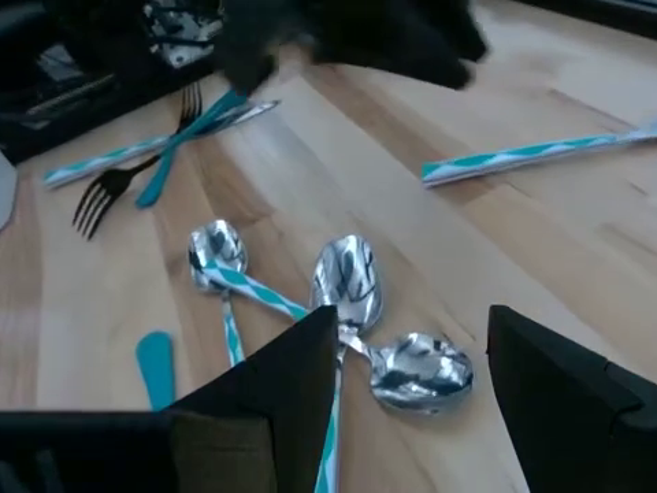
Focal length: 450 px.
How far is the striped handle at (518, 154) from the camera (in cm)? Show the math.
Real size ≈ 12.0 cm
Opposite edges: (422, 176), (614, 134)
Apparent size = √((614 − 422)² + (176 − 134)²) = 197 px
Distance from the camera = focal length × real size ÷ apparent size = 450 × 12.0 ÷ 197 = 27.4 cm
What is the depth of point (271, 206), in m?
0.316
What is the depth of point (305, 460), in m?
0.077
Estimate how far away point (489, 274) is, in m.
0.232
